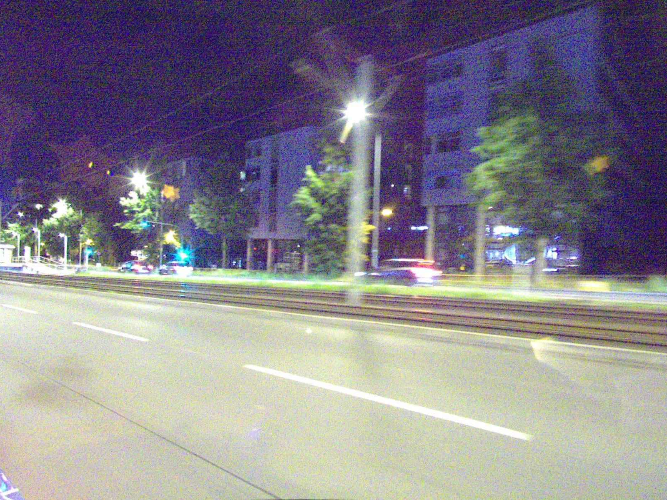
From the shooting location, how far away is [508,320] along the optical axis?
8.92m

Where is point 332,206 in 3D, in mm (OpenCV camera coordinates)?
(-125, -3602, 35483)

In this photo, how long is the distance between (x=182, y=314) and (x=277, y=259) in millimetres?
56138

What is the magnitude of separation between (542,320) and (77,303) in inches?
520

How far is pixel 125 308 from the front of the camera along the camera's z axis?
11247 mm

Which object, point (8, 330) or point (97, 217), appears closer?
point (8, 330)

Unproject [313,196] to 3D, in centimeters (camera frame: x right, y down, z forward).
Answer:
(-161, -411, 3272)

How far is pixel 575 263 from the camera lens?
33782mm

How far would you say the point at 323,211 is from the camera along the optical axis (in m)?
33.1

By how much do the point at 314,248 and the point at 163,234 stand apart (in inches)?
1072

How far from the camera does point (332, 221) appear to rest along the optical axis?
3572 cm

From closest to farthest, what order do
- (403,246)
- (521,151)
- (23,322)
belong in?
(23,322)
(521,151)
(403,246)

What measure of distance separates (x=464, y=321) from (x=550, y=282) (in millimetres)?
16608

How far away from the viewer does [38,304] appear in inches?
498

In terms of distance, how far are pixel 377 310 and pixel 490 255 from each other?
99.9ft

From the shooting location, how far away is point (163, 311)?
34.6 feet

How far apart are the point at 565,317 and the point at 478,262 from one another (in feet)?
96.6

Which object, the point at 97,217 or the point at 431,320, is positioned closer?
the point at 431,320

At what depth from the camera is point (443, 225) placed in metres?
40.8

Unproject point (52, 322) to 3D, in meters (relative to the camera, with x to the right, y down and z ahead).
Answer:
(-6.37, 1.60, 9.03)

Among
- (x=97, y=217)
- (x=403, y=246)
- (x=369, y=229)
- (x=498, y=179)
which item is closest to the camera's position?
(x=498, y=179)

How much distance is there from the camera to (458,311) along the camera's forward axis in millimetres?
10732

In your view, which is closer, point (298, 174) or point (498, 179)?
point (498, 179)
